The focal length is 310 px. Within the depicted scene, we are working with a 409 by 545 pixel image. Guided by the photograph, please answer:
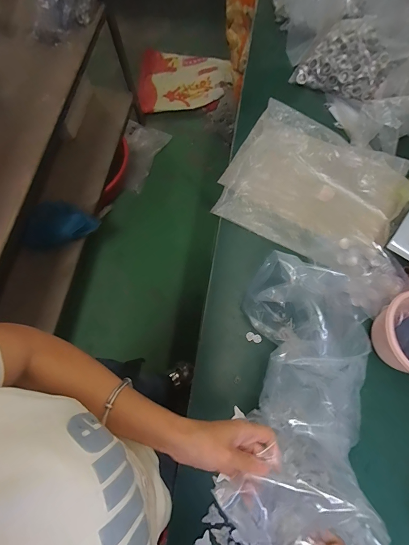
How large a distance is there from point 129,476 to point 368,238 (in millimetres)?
615

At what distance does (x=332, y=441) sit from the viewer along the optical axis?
1.298 ft

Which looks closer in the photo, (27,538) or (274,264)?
(27,538)

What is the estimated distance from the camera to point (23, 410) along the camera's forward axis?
0.20 metres

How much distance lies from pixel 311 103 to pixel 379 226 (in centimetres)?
34.7

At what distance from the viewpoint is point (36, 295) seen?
1.12 m

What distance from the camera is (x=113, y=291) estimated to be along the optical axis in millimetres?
1355

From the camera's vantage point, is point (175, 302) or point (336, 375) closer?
point (336, 375)

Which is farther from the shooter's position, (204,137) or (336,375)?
(204,137)

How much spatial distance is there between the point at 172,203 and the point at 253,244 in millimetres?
874

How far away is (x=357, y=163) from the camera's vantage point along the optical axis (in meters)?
0.65

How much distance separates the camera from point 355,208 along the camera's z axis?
2.174ft

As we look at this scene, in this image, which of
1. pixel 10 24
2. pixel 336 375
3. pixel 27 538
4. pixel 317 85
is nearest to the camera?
pixel 27 538

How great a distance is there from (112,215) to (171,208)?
266mm

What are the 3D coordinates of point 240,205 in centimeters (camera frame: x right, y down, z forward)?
(7.9, -14.4, 66.8)

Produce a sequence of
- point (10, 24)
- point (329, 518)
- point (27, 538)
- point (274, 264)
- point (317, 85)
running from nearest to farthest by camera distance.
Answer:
point (27, 538) < point (329, 518) < point (274, 264) < point (317, 85) < point (10, 24)

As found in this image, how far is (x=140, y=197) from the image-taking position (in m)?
1.43

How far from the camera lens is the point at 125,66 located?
1263 millimetres

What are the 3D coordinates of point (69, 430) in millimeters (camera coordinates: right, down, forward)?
(-97, 114, 223)

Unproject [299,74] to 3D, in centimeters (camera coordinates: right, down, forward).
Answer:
(23.0, -47.9, 75.1)

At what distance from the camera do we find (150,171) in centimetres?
147.7

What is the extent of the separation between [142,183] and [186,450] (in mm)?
1297

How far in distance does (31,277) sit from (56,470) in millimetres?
1063
